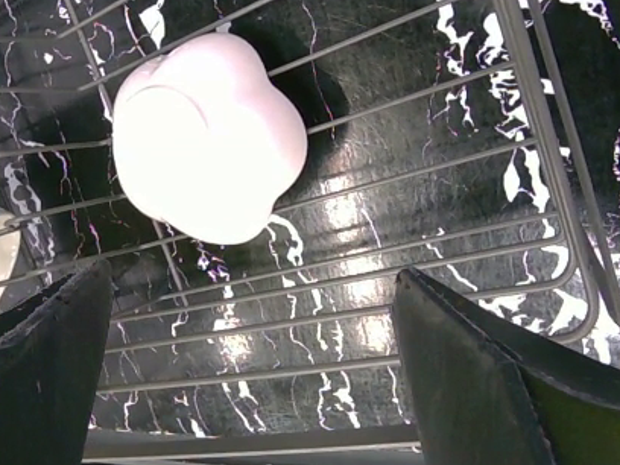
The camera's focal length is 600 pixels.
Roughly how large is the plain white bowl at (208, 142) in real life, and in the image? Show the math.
True size ≈ 9.1 cm
Opposite edges: (148, 63), (264, 229)
Apparent size = √((264 − 148)² + (229 − 63)²) = 203 px
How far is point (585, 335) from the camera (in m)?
0.259
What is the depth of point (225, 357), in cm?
35.8
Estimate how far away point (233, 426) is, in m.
0.373
